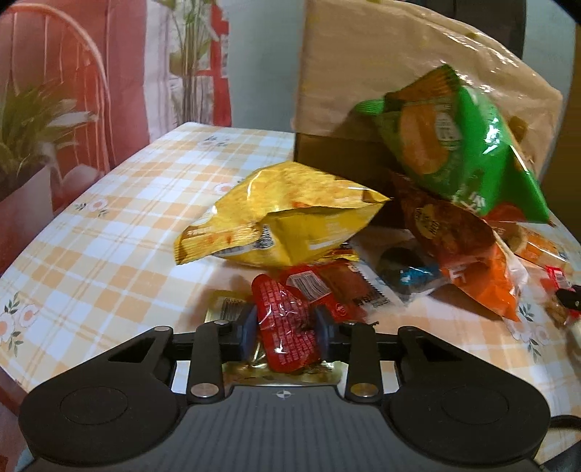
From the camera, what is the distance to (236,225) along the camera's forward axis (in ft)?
0.51

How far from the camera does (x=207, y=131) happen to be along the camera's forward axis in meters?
0.49

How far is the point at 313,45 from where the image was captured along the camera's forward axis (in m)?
0.17

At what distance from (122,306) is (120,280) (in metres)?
0.03

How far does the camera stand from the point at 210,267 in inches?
8.53

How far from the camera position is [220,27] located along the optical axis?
571 millimetres

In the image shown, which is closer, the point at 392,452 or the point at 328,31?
the point at 392,452

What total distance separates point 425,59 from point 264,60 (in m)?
1.12

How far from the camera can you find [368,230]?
266mm

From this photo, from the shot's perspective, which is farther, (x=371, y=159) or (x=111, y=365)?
(x=371, y=159)

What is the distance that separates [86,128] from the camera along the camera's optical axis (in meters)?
0.31

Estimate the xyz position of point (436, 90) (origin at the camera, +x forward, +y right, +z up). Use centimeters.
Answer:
(10.0, 7.3, 7.6)

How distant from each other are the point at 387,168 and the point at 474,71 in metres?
0.13

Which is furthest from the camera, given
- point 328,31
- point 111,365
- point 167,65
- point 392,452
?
point 167,65

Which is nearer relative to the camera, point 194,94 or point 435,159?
point 435,159

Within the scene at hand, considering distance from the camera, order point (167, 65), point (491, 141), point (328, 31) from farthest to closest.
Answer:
point (167, 65) > point (328, 31) > point (491, 141)

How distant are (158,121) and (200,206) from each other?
36.5cm

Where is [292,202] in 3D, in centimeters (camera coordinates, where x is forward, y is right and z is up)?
(15.5, 0.5, 2.5)

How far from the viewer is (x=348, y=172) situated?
0.24 metres

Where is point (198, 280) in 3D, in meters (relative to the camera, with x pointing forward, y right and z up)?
(0.205, -0.068, -0.027)

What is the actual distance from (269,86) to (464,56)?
3.794ft

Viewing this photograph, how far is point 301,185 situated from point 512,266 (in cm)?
19.5

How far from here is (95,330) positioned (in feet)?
0.52
